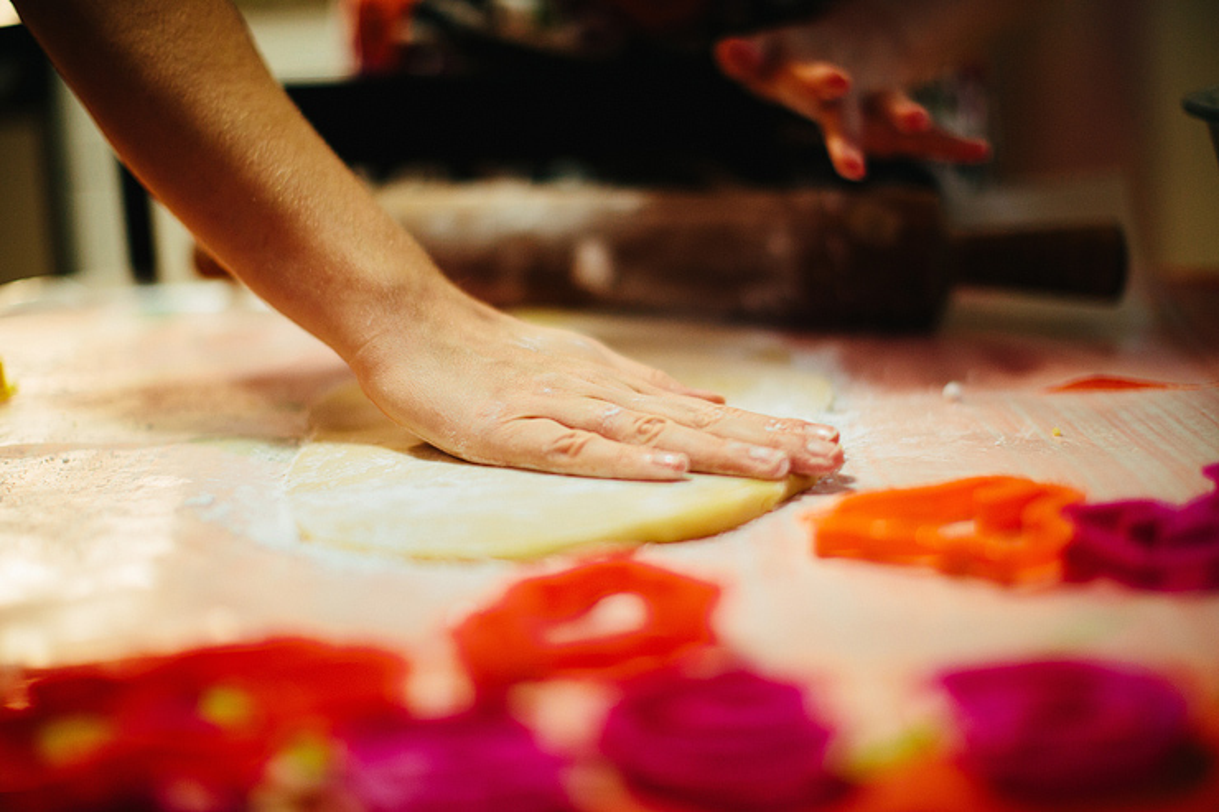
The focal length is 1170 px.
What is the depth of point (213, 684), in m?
0.245
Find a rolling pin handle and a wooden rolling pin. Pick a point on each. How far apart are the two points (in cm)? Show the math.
Rolling pin handle: pixel (1045, 261), depth ~ 59.0 cm
Wooden rolling pin: pixel (743, 254), depth ~ 57.2 cm
Gap across the image ~ 15.4 cm
Depth gap = 59.0 - 57.2 = 1.8 cm
Distance = sqrt(gap across the image**2 + depth gap**2) = sqrt(15.4**2 + 1.8**2) = 15.5 cm
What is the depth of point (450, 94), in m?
0.779
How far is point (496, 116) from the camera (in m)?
0.774
